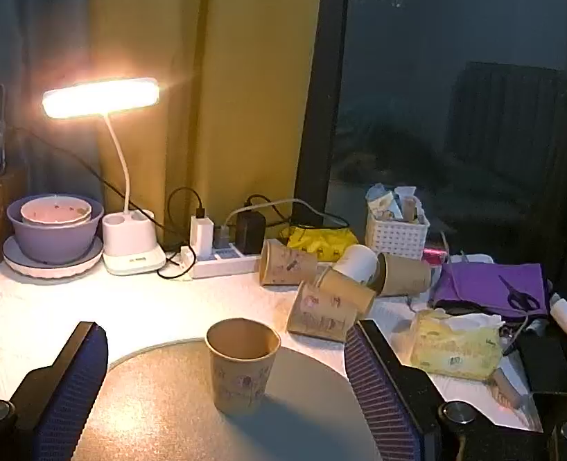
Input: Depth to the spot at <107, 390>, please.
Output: About 15.9 in.
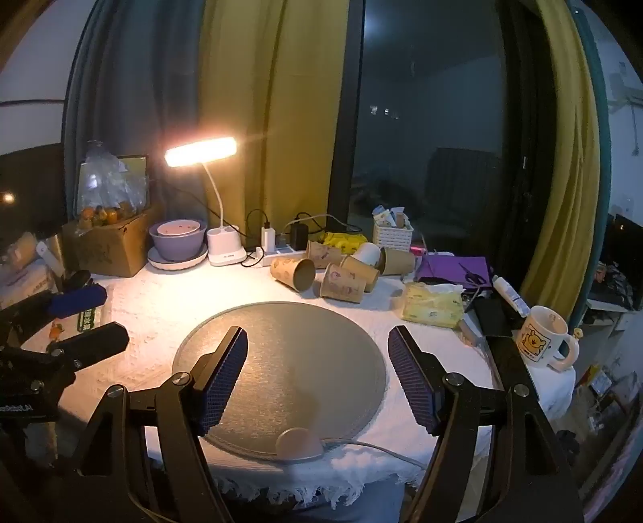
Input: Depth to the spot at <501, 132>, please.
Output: About 32.5 in.
